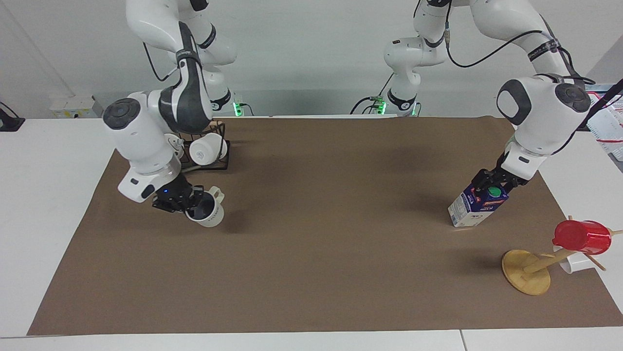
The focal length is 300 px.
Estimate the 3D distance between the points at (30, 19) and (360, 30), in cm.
165.6
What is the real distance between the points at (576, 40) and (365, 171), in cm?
163.2
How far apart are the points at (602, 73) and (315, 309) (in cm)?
251.4
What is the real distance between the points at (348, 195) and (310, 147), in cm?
24.9
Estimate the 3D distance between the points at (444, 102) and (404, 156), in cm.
113.9
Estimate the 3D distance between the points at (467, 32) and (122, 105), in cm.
174.0
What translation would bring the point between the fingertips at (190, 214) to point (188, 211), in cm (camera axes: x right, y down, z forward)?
0.7, -1.0, -2.8
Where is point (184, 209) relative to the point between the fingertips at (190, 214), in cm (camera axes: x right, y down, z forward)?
-0.1, -1.7, -3.5
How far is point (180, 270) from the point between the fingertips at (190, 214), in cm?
18.2
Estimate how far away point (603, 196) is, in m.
1.05
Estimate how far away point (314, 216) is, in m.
0.98
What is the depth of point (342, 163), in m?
1.11
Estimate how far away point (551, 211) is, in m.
1.01
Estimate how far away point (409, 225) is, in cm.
96.6
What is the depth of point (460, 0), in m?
0.83
